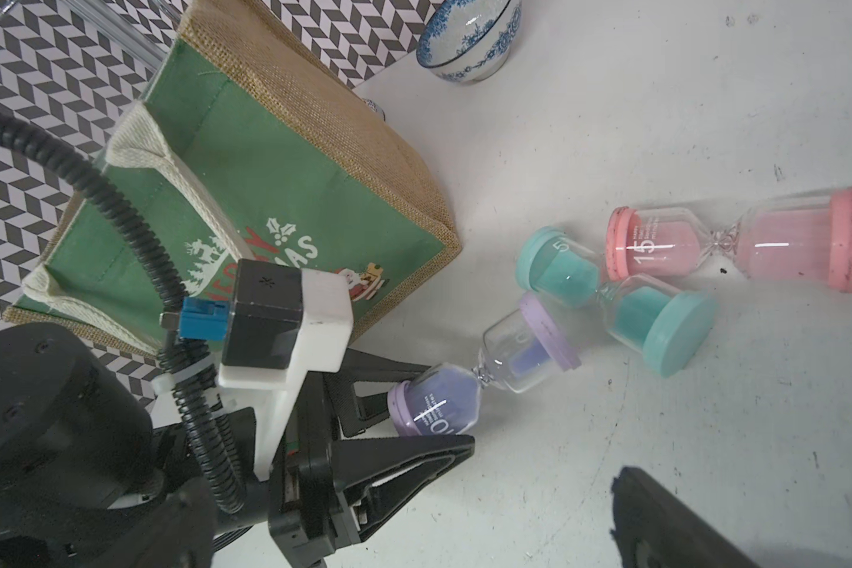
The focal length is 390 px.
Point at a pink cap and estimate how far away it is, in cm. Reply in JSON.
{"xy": [851, 200], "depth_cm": 16.7}
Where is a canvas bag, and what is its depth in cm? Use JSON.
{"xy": [326, 194], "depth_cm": 28.8}
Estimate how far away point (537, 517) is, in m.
0.222
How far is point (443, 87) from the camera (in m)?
0.482
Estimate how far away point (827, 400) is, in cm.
17.1
